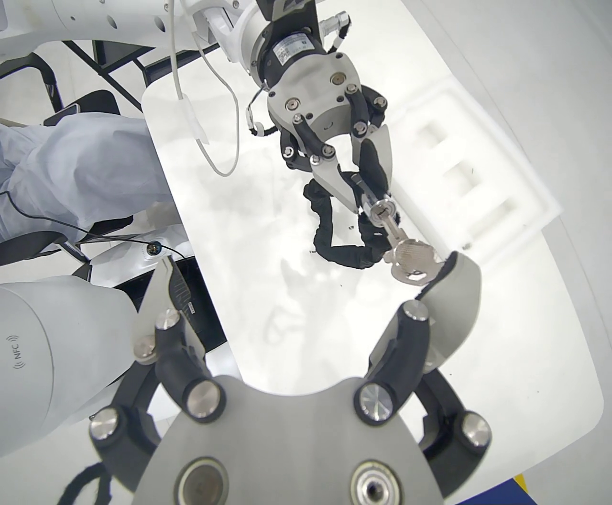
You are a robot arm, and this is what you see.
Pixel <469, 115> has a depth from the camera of 39.0 centimeters.
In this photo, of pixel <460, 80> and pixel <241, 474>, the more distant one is pixel <460, 80>.
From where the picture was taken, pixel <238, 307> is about 41.7 centimeters away.
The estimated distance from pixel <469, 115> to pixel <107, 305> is 71.1 centimeters.
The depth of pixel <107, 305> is 37.1 centimeters.
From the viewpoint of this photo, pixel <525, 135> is 97.7 centimeters away.
